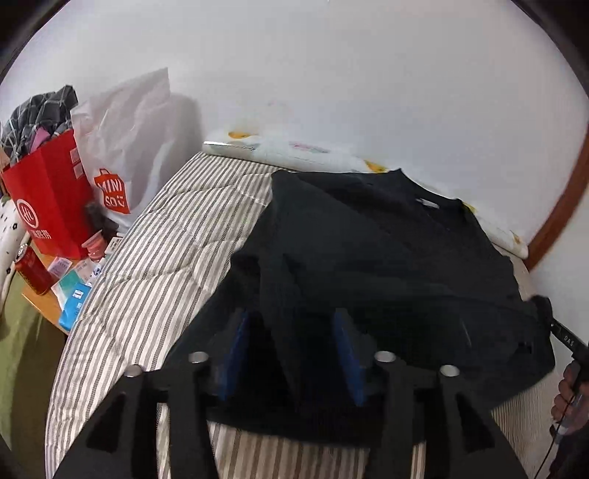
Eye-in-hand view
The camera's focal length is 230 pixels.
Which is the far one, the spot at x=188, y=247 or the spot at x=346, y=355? the spot at x=188, y=247
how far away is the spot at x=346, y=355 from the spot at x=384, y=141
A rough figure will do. approximately 379 mm
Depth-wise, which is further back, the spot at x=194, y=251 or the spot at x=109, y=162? the spot at x=109, y=162
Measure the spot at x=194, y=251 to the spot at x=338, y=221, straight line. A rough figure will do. approximately 152 mm
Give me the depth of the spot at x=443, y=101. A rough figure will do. approximately 259 mm
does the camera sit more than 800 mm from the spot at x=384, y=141 no
